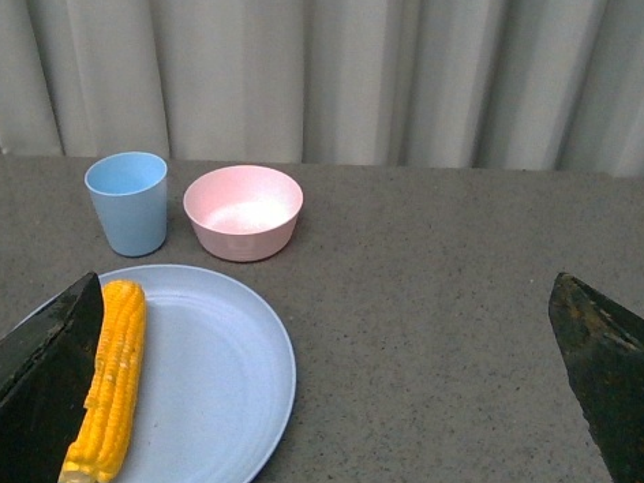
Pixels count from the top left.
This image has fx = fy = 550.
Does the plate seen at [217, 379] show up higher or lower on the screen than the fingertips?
The plate seen at [217, 379] is lower in the picture.
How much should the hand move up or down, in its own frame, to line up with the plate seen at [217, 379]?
In the end effector's frame, the vertical correction needed to align with the plate seen at [217, 379] is 27.5 cm down.
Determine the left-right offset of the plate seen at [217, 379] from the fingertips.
My estimate is 4.9 cm left.
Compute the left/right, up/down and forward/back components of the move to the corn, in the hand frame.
Travel 11.2 cm left, 23.9 cm down and 11.4 cm forward.
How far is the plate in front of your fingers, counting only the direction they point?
19.6 cm or so.
